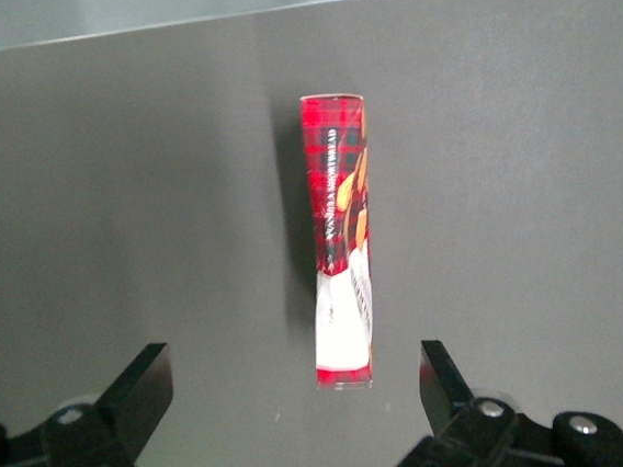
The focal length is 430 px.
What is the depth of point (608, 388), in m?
0.407
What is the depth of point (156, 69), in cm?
38.3
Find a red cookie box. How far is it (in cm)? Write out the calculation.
Location: (342, 243)
Endpoints: (331, 95), (348, 384)
Size in pixels = √((348 − 331)² + (384 − 95)²) = 289 px
Real size ≈ 20.6 cm
Depth = focal length × real size ÷ size in pixels = 430 × 20.6 ÷ 289 = 30.7 cm
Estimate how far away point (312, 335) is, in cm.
41.8
